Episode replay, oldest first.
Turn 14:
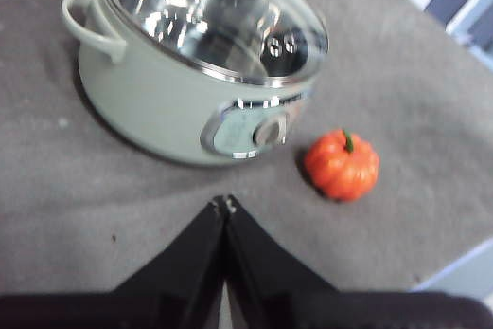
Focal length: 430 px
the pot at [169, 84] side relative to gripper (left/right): left
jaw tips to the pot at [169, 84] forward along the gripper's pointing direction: 23 cm
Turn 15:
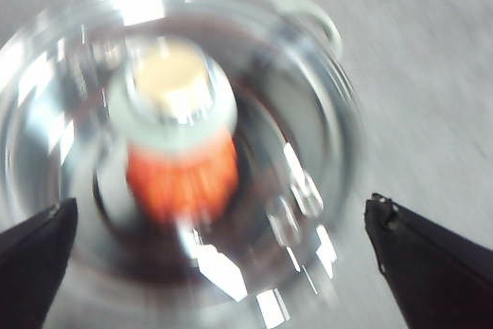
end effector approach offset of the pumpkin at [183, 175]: 12 cm
